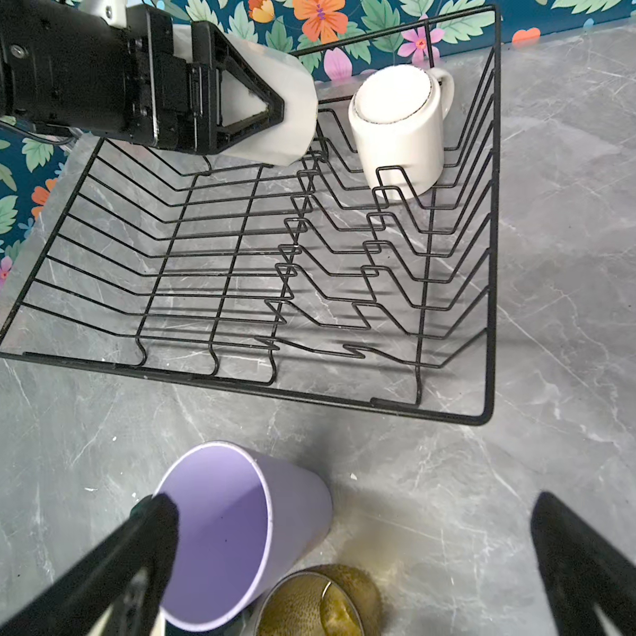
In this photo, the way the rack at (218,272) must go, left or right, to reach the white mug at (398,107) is right.
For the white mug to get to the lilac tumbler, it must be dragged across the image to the left.
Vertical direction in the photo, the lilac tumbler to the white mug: up.
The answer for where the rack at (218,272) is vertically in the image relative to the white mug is down.
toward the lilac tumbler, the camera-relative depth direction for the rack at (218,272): closer
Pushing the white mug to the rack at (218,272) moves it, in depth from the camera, farther
